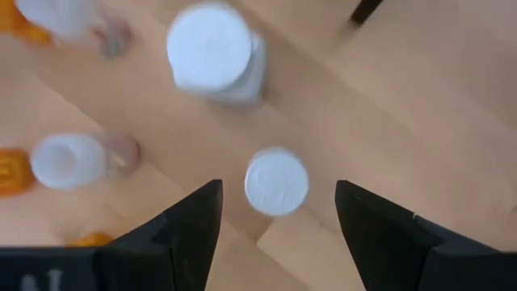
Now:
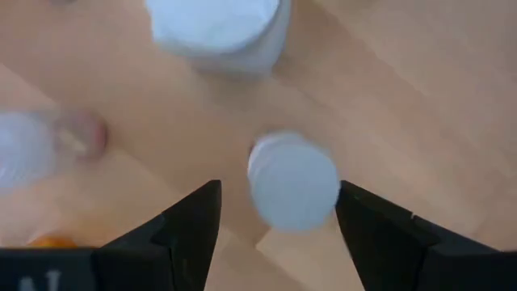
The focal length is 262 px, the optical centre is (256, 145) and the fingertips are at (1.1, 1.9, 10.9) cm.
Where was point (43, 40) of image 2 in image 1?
[95, 83]
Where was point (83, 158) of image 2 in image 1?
[122, 170]
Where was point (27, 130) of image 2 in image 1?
[81, 146]
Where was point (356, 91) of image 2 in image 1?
[334, 114]
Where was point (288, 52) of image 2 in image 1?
[277, 86]
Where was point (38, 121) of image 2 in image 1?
[90, 140]
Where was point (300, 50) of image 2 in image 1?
[286, 84]
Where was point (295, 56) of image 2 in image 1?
[282, 89]
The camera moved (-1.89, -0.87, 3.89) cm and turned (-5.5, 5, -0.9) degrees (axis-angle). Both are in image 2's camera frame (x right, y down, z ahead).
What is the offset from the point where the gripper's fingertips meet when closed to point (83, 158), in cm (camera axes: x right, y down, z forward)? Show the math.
Match in image 1: (122, 170)
Lens distortion: small
With the camera's turn undone = (122, 170) rotated by (5.5, -5, 0.9) degrees = (92, 143)
Disparity in y = 143 - 158 = -15 px
Pixels from centre = 143 - 145 = -2 px
Depth = (focal length * move down - pixels from centre * move ahead) / disparity = (262 * (-0.87) - (-2) * 3.89) / (-15) = (-227.94 - (-7.78)) / (-15) = -220.16 / (-15) = 14.7 cm
Right of the camera = (x - centre x) * depth / focal length = (83 - 256) * 14.7 / 262 = -9.7 cm
Down from the camera = (y - centre y) * depth / focal length = (158 - 145) * 14.7 / 262 = 0.7 cm
From the fingertips = (right, down, depth) - fingertips = (-9.7, 0.7, 14.7) - (1.1, 1.9, 10.9) = (-10.8, -1.2, 3.8) cm
Is that point where the fingertips would close? no
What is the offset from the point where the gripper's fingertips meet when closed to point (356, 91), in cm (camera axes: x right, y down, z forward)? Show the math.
Match in image 1: (334, 114)
Lens distortion: small
With the camera's turn undone = (334, 114) rotated by (5.5, -5, 0.9) degrees = (311, 90)
Disparity in x = 311 - 356 = -45 px
Pixels from centre = 311 - 256 = 55 px
Depth = (focal length * move right - pixels from centre * move ahead) / disparity = (262 * (-1.89) - 55 * 3.89) / (-45) = (-495.18 - 213.95) / (-45) = -709.13 / (-45) = 15.8 cm
Right of the camera = (x - centre x) * depth / focal length = (356 - 256) * 15.8 / 262 = 6.0 cm
Down from the camera = (y - centre y) * depth / focal length = (91 - 145) * 15.8 / 262 = -3.3 cm
From the fingertips = (right, down, depth) - fingertips = (6.0, -3.3, 15.8) - (1.1, 1.9, 10.9) = (4.9, -5.2, 4.9) cm
Is that point where the fingertips would close? no
